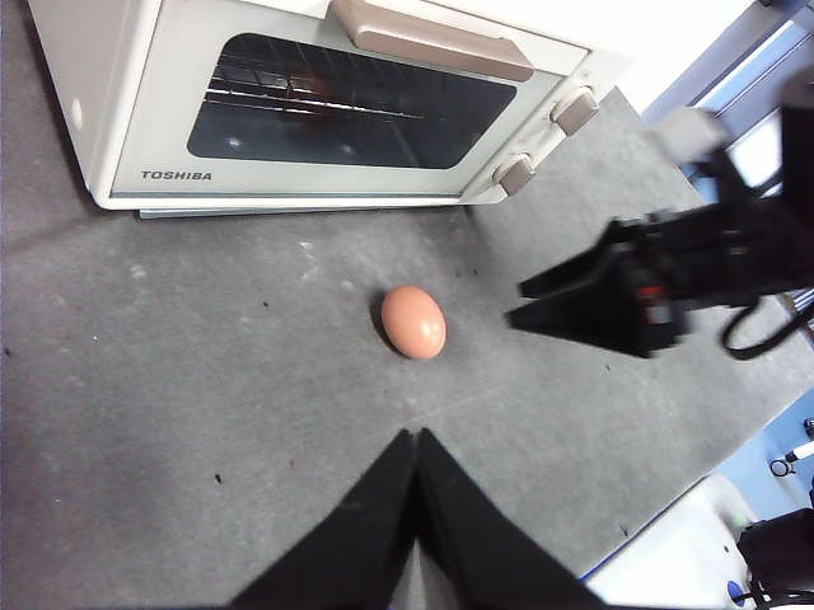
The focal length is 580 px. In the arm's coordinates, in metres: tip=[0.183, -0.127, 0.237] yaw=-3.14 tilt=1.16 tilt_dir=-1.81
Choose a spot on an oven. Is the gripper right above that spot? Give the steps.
Oven: at (151, 102)
Going straight down, the gripper lands: below the picture
Gap right in the picture ≈ -0.100 m
Gap up in the picture ≈ 0.205 m
Picture right, in the arm's axes = (cos(yaw), sin(yaw)) = (cos(-3.14), sin(-3.14)) = (-1.000, -0.002)
Picture up, in the arm's axes = (-sin(yaw), cos(yaw)) = (0.002, -1.000)
Move = gap right * picture right + gap up * picture up = -0.100 * (-1.000, -0.002) + 0.205 * (0.002, -1.000) = (0.100, -0.205) m
New position = tip + move = (0.183, -0.127) + (0.100, -0.205) = (0.283, -0.332) m
Length of the move = sqrt(0.100^2 + (-0.205)^2) = 0.228 m
Lined up (within 0.02 m)? 0.228 >= 0.02, so no
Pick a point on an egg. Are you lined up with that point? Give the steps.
Egg: at (415, 323)
Going straight down, the gripper lands: below the picture
Gap right in the picture ≈ 0.098 m
Gap up in the picture ≈ 0.213 m
Picture right, in the arm's axes = (cos(yaw), sin(yaw)) = (cos(-3.14), sin(-3.14)) = (-1.000, -0.002)
Picture up, in the arm's axes = (-sin(yaw), cos(yaw)) = (0.002, -1.000)
Move = gap right * picture right + gap up * picture up = 0.098 * (-1.000, -0.002) + 0.213 * (0.002, -1.000) = (-0.098, -0.213) m
New position = tip + move = (0.183, -0.127) + (-0.098, -0.213) = (0.085, -0.340) m
Length of the move = sqrt((-0.098)^2 + (-0.213)^2) = 0.234 m
Lined up (within 0.02 m)? 0.234 >= 0.02, so no
